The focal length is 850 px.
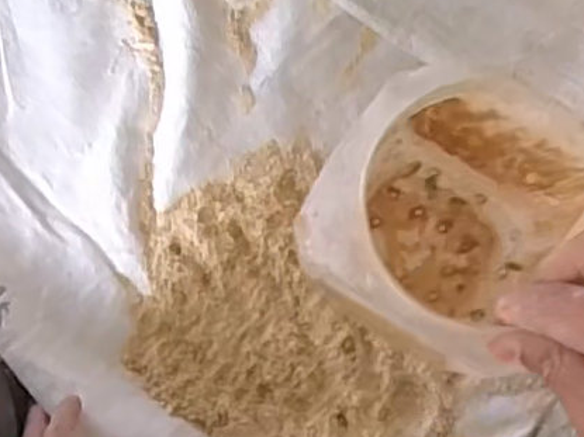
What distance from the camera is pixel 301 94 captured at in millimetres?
643

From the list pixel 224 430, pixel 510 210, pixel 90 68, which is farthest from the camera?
pixel 90 68

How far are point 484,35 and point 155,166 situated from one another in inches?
10.59

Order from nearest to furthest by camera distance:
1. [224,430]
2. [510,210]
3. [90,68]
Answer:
1. [510,210]
2. [224,430]
3. [90,68]

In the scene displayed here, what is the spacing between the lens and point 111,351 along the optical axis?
0.599m

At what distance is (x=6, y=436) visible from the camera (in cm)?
53.0

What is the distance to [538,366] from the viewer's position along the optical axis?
0.311m

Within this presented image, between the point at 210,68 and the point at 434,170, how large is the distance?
0.784 ft

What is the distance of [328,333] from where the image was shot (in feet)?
1.972

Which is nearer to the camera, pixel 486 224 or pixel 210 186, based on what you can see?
pixel 486 224

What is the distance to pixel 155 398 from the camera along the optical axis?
0.593m

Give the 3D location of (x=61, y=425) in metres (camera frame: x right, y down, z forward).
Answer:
(-0.144, 0.129, 0.519)

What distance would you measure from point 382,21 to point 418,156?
20.7 cm

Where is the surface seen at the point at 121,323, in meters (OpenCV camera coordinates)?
(-0.123, 0.076, 0.604)

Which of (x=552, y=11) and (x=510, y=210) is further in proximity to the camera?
(x=552, y=11)

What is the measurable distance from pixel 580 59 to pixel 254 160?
0.257 metres

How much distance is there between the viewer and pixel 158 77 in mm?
648

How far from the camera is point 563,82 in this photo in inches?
25.34

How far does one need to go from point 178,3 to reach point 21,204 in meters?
0.194

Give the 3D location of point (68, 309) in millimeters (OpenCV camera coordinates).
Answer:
(-161, 66, 602)

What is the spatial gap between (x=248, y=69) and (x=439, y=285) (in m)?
0.267

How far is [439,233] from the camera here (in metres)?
0.465
